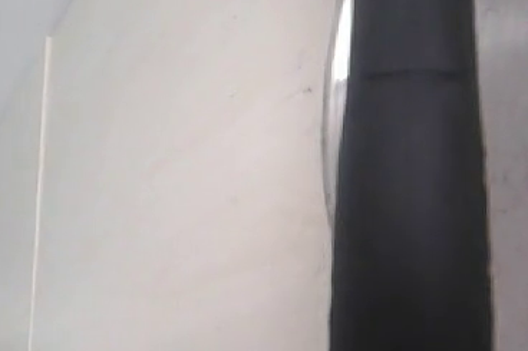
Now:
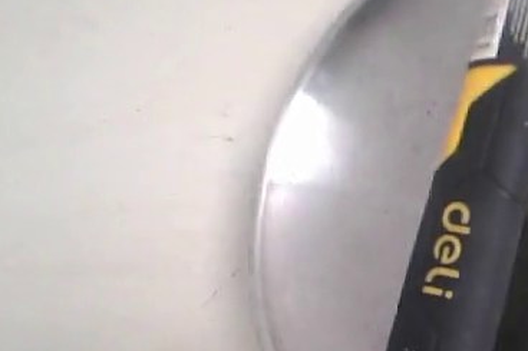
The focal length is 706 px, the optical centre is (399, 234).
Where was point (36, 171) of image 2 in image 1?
[167, 190]
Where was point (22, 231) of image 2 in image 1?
[165, 253]
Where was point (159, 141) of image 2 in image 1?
[251, 119]
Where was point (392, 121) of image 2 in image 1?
out of view
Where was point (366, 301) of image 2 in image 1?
hidden
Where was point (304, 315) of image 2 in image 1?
hidden
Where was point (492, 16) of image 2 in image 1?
out of view
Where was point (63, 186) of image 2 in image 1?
[187, 198]
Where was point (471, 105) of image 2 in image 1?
out of view
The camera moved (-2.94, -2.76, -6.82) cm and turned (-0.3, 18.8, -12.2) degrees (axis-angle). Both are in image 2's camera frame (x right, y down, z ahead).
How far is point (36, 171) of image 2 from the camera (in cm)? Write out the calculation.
Match in image 1: (167, 190)
Lens distortion: small
Corrected for the turn = (167, 190) rotated by (0.3, -18.8, 12.2) degrees = (-112, 93)
Parallax in x = -112 - 36 = -148 px
Pixels from centre = -112 - 399 = -511 px
Depth = (focal length * move right - pixels from centre * move ahead) / parallax = (706 * (-2.94) - (-511) * (-6.82)) / (-148) = (-2075.64 - 3485.02) / (-148) = -5560.66 / (-148) = 37.6 cm
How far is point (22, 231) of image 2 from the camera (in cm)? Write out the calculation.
Match in image 1: (165, 253)
Lens distortion: small
Corrected for the turn = (165, 253) rotated by (0.3, -18.8, 12.2) degrees = (-132, 165)
Parallax in x = -132 - 22 = -154 px
Pixels from centre = -132 - 399 = -531 px
Depth = (focal length * move right - pixels from centre * move ahead) / parallax = (706 * (-2.94) - (-531) * (-6.82)) / (-154) = (-2075.64 - 3621.42) / (-154) = -5697.06 / (-154) = 37.0 cm
